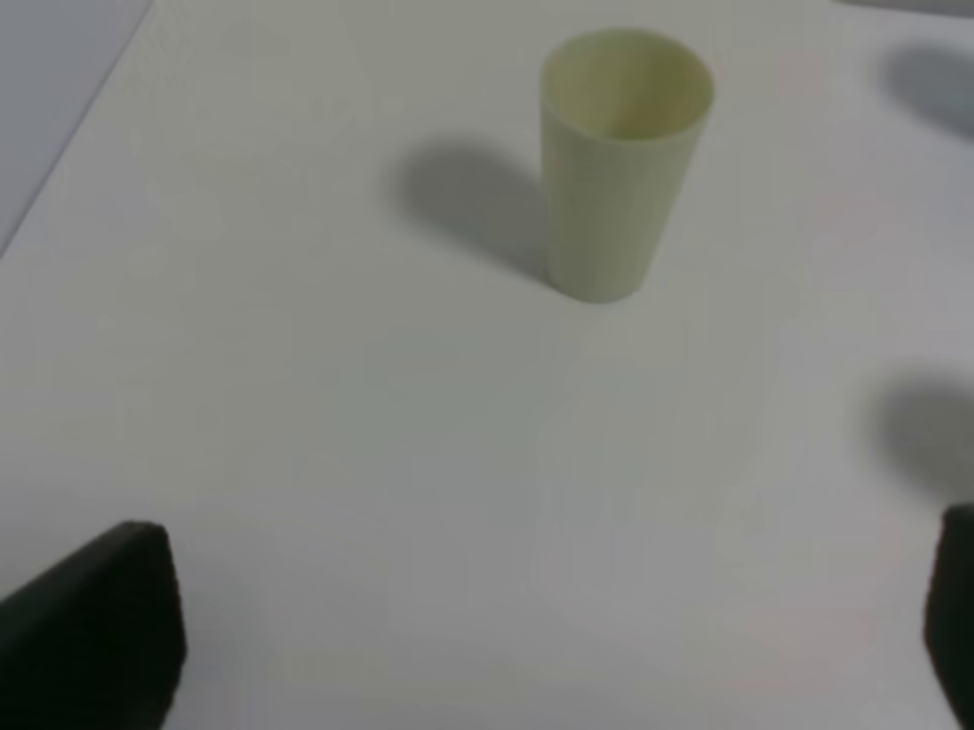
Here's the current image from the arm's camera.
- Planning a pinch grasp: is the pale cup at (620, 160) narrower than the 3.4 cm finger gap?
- no
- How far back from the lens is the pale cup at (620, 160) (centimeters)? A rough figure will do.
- Approximately 32 cm.
